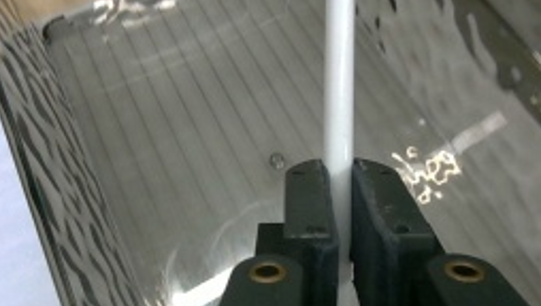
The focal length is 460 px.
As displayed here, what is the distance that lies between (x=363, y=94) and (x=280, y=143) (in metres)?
0.048

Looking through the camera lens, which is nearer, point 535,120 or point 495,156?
point 535,120

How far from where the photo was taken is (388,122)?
21.5 centimetres

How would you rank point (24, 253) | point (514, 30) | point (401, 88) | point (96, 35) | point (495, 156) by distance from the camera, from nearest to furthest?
point (514, 30) → point (495, 156) → point (24, 253) → point (401, 88) → point (96, 35)

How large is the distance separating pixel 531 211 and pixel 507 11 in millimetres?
93

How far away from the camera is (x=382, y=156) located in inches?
8.17

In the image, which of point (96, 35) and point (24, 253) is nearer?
point (24, 253)

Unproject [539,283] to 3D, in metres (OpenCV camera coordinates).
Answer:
(0.110, 0.054, 0.180)

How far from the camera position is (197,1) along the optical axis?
0.252 metres

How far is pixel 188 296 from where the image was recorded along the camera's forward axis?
18.6 centimetres

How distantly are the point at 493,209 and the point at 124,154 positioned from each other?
0.543 feet

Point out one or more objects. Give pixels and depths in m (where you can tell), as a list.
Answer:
- bin floor [169, 111]: 0.223 m
- white chopstick [339, 47]

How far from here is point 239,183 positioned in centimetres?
20.5

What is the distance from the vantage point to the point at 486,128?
176 mm

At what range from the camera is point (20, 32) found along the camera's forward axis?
8.14 inches

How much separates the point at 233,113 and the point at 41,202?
0.104 meters

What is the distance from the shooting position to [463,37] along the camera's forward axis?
0.549ft

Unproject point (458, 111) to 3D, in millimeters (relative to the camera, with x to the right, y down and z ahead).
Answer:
(79, -17, 189)
